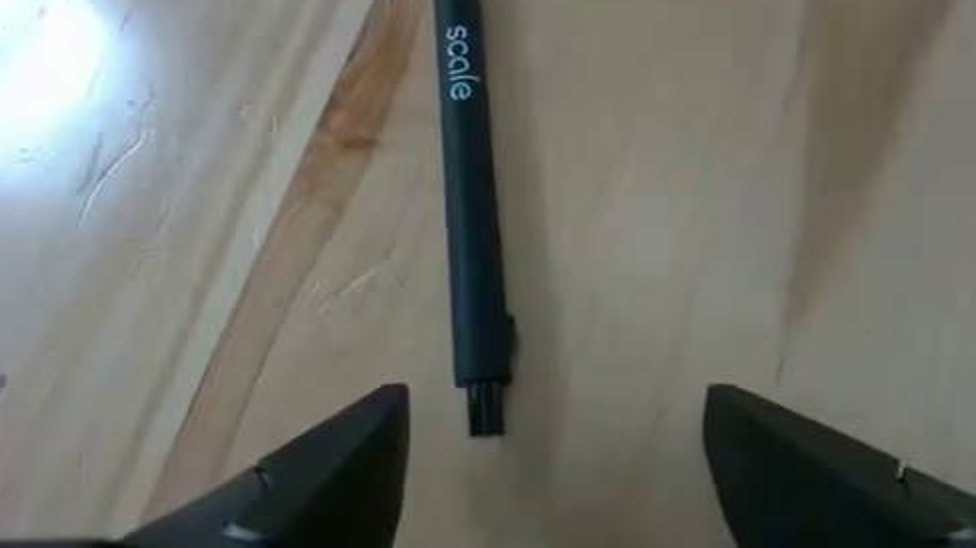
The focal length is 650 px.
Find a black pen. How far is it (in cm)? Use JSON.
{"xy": [467, 179], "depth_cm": 13.2}
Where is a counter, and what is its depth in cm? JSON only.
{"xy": [951, 179], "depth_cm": 12.6}
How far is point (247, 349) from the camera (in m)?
0.134
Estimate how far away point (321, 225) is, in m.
0.140
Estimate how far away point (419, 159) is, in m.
0.142
